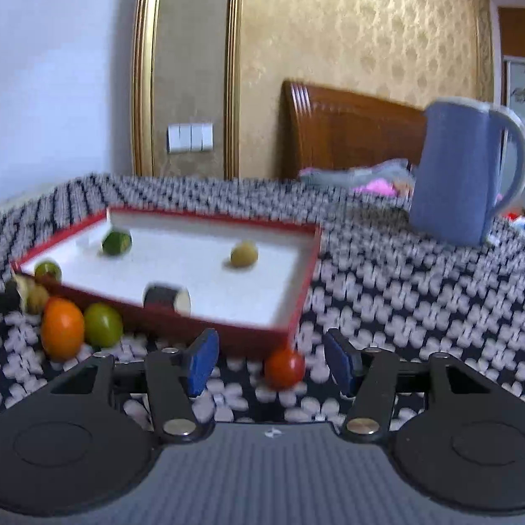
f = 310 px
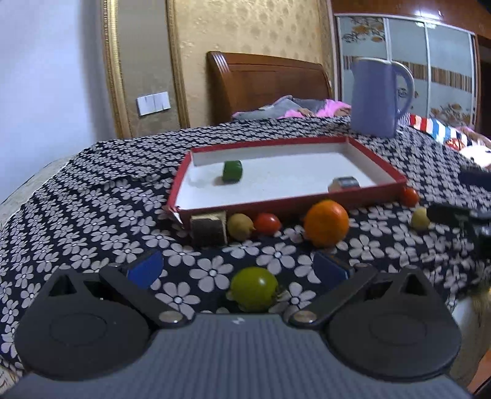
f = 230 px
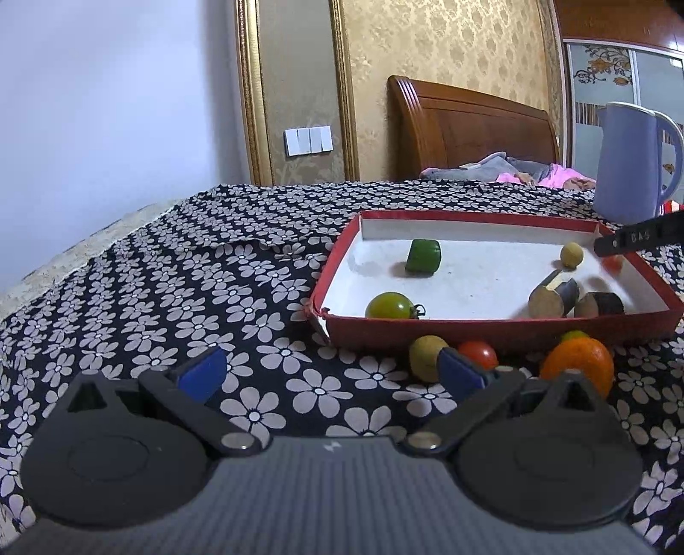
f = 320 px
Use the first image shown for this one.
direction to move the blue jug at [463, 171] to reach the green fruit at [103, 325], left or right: left
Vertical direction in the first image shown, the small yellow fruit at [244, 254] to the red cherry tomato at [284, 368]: down.
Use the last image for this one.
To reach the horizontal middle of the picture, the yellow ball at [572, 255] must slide left.
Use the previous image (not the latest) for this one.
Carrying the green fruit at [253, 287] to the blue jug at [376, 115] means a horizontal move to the right in the frame.
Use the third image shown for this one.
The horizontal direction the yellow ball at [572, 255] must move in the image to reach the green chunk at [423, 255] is left.
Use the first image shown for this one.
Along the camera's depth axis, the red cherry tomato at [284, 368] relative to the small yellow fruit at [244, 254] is closer.
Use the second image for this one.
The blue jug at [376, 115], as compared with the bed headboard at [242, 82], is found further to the right in the image.
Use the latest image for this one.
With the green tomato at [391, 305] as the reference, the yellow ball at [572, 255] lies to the right in the picture.
